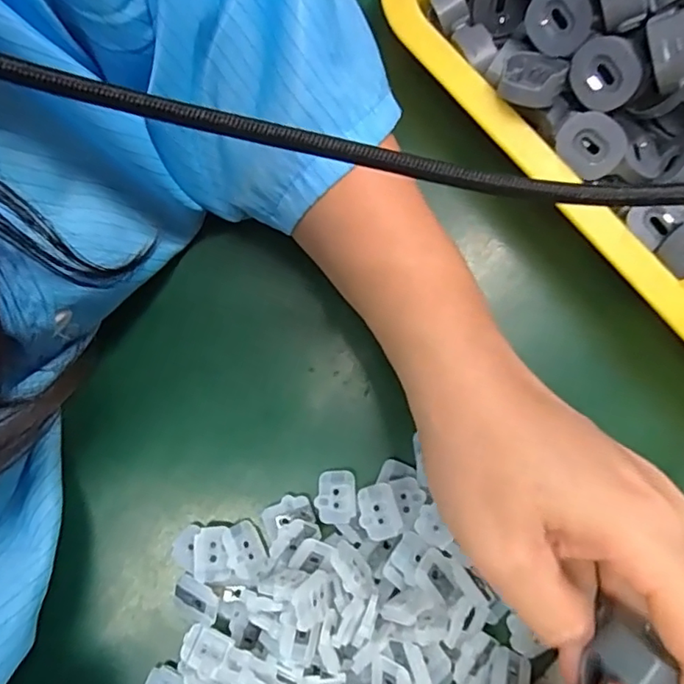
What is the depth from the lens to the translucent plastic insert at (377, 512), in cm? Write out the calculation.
Edge pixels: (379, 482), (379, 542)
Physical size across the view ≈ 2.5 cm
Size in pixels = 542 − 482 = 60 px
Focal length ≈ 560 px
Distance from the camera = focal length × physical size ÷ size in pixels = 560 × 2.5 ÷ 60 = 23.3 cm
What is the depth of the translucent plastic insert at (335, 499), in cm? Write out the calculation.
Edge pixels: (338, 470), (338, 528)
Physical size across the view ≈ 2.5 cm
Size in pixels = 528 − 470 = 58 px
Distance from the camera = focal length × physical size ÷ size in pixels = 560 × 2.5 ÷ 58 = 24.1 cm
